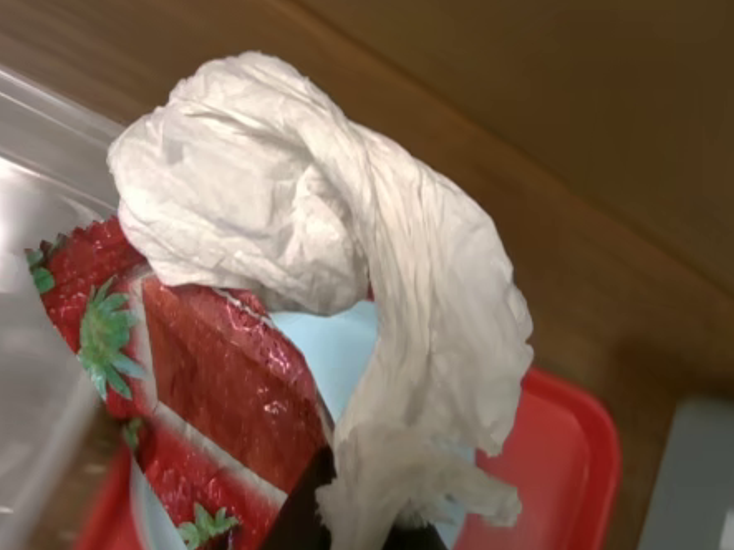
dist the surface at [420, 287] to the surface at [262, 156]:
3.6 centimeters
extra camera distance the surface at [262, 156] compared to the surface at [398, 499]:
2.5 centimeters
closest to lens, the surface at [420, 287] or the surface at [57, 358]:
the surface at [420, 287]
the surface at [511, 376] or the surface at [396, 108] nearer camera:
the surface at [511, 376]
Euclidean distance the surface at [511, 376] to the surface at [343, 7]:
27.9 centimeters
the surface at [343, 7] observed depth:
31.2 centimeters
